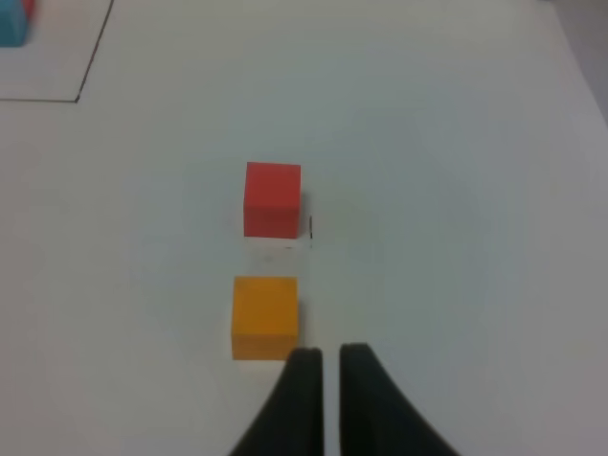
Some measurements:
[INFO] depth to the spot at pixel column 19, row 394: 352 mm
[INFO] the spot at pixel column 482, row 185 distance from lens: 487 mm
[INFO] the spot at pixel column 484, row 42 → the spot at pixel column 19, row 394 length: 533 mm
[INFO] lens-to-spot at pixel column 447, row 401 distance: 368 mm
[INFO] camera-to-spot at pixel column 106, row 388 distance: 358 mm
